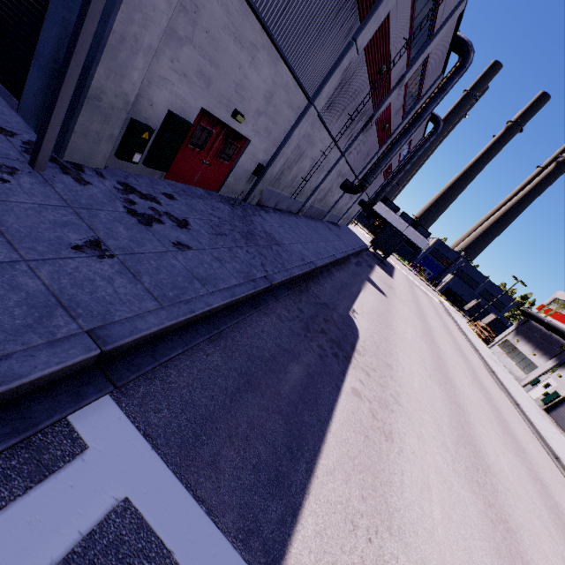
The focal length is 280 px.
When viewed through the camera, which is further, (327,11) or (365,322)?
(365,322)

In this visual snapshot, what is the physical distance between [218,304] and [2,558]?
3.88m

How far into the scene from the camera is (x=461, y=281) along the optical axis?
74312mm

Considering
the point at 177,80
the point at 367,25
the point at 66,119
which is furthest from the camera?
the point at 367,25

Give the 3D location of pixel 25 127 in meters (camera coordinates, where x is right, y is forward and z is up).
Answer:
(-5.39, 5.92, 3.25)

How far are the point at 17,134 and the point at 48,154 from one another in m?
1.33

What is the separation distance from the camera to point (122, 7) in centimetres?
484

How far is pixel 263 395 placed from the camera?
4809 millimetres

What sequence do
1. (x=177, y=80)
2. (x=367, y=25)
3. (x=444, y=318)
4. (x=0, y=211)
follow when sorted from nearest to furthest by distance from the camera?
(x=0, y=211) → (x=177, y=80) → (x=367, y=25) → (x=444, y=318)

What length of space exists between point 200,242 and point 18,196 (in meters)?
3.42

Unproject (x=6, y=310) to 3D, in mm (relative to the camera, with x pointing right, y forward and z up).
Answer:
(-2893, 2963, -292)

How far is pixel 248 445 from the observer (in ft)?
12.8

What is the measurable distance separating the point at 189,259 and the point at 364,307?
9.66 meters

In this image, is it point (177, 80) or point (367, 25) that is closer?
point (177, 80)

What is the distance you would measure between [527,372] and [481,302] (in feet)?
136

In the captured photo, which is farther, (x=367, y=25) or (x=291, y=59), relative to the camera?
(x=367, y=25)

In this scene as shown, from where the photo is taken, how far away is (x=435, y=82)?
23016 millimetres

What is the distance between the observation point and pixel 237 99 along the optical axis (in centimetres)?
859

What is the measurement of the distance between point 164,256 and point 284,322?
10.8 ft

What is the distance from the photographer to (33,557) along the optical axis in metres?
2.06

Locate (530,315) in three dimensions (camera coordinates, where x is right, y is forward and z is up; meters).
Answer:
(31.01, 35.38, -4.15)

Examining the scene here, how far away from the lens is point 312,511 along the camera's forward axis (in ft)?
12.3

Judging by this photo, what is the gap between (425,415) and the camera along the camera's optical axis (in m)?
8.46
